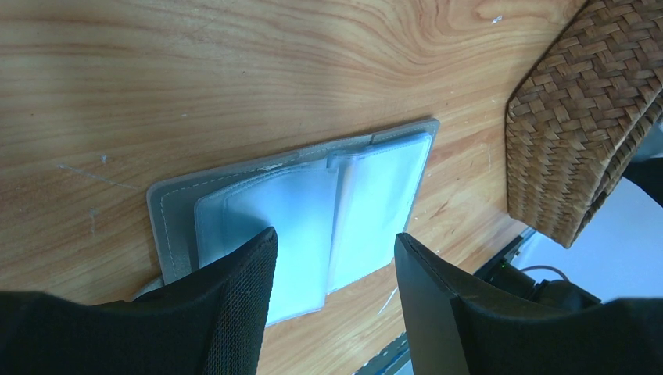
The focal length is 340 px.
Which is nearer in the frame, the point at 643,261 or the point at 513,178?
the point at 513,178

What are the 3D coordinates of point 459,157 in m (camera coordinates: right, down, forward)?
(0.094, -0.026, 0.260)

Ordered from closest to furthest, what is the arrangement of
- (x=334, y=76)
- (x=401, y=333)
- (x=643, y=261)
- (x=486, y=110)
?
(x=334, y=76)
(x=486, y=110)
(x=401, y=333)
(x=643, y=261)

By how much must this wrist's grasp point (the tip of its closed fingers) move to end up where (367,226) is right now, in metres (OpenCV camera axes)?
(0.019, 0.004, 0.062)

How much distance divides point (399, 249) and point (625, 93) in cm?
20.2

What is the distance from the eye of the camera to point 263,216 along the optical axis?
5.85 inches

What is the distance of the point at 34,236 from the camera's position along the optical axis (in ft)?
0.309

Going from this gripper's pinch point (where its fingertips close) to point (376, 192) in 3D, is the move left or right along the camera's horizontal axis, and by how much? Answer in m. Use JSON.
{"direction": "right", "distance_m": 0.023}

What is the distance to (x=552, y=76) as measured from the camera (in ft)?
0.793

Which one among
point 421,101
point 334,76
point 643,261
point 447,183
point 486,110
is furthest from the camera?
point 643,261

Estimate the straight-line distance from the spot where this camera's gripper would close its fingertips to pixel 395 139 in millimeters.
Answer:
65

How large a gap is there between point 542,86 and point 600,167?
0.072 metres

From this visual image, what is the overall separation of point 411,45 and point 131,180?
0.130 metres

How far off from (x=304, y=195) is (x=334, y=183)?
0.058ft

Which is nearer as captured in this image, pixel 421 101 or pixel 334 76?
pixel 334 76

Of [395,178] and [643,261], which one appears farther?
[643,261]

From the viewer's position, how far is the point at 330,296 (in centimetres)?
23.7

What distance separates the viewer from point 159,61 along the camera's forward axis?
93mm

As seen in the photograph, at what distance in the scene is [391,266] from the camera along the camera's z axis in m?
0.282

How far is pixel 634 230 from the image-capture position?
2.164ft

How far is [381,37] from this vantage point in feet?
0.469

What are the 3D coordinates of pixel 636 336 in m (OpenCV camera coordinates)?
(0.029, 0.014, 0.033)

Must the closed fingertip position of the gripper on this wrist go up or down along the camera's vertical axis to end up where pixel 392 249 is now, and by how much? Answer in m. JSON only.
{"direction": "down", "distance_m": 0.025}

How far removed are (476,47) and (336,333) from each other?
0.234 meters

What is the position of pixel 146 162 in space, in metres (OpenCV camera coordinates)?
(-0.060, -0.009, 0.105)

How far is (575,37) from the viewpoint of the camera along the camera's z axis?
250mm

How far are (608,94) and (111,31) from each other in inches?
10.82
